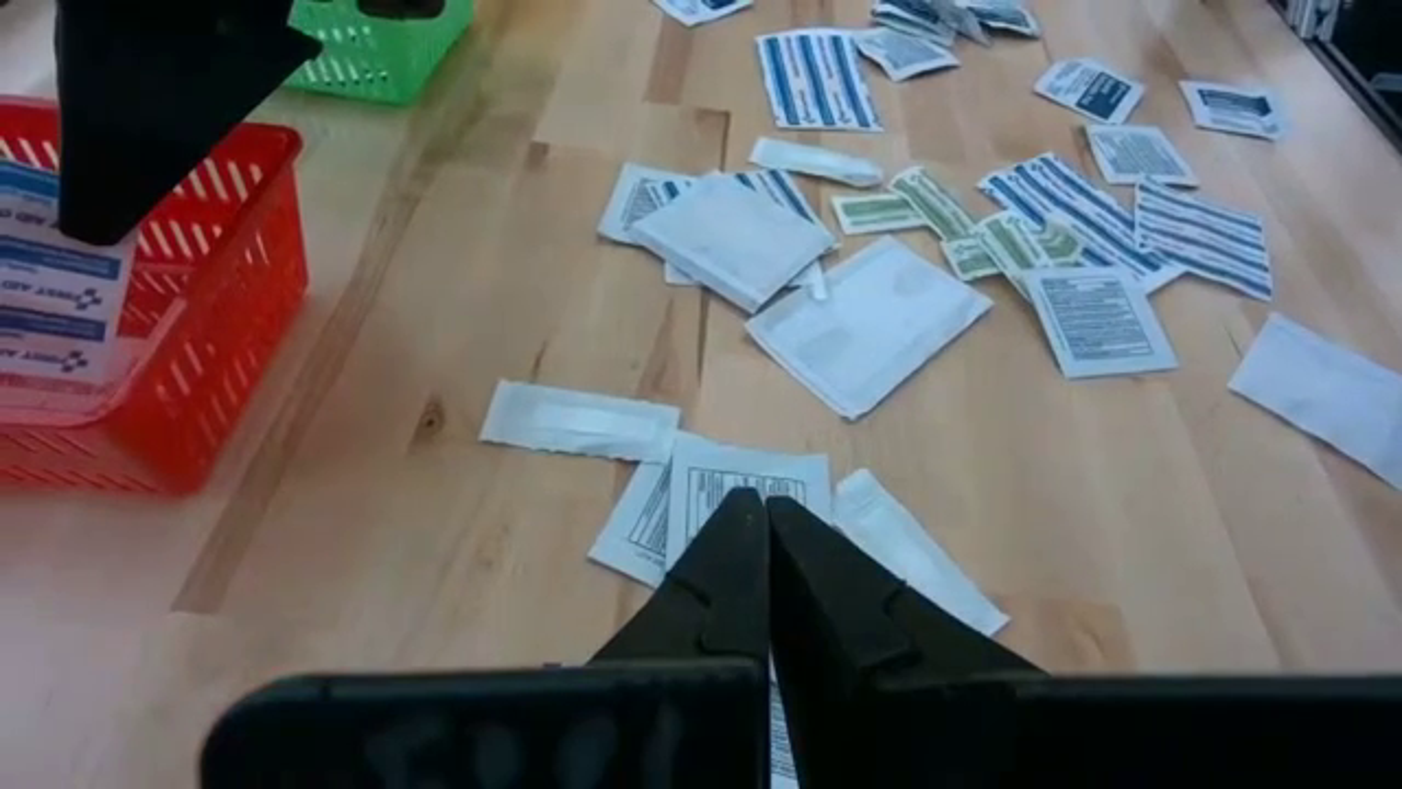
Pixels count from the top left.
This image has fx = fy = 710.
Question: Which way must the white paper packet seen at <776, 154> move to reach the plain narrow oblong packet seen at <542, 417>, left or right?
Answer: Left

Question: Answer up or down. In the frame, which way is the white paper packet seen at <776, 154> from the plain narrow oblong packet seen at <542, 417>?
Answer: Up

